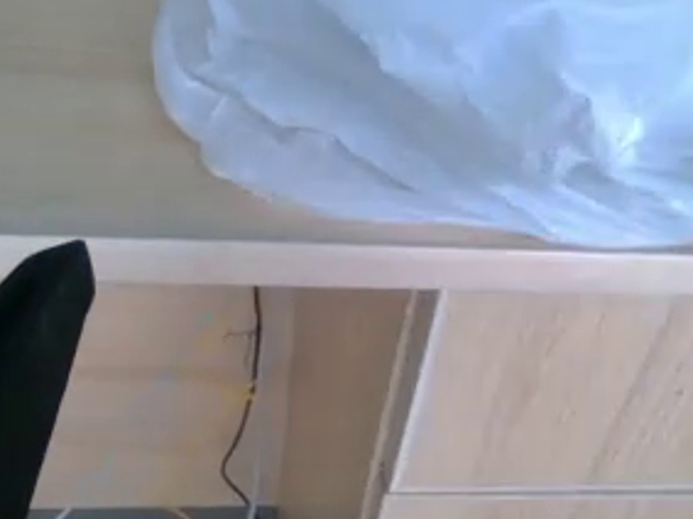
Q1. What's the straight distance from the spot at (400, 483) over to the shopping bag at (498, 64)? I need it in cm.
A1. 24.1

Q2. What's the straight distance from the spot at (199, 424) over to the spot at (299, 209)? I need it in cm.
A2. 86.9

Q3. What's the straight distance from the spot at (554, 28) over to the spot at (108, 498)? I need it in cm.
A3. 116.6

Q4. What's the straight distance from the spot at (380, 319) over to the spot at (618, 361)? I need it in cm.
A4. 11.7

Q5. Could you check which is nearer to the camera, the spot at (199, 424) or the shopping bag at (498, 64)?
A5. shopping bag at (498, 64)

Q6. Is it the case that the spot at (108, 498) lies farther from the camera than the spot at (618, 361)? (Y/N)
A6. Y

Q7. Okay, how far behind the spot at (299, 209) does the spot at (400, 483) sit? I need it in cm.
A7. 10.0

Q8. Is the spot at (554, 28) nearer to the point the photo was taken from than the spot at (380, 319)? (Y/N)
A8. Y

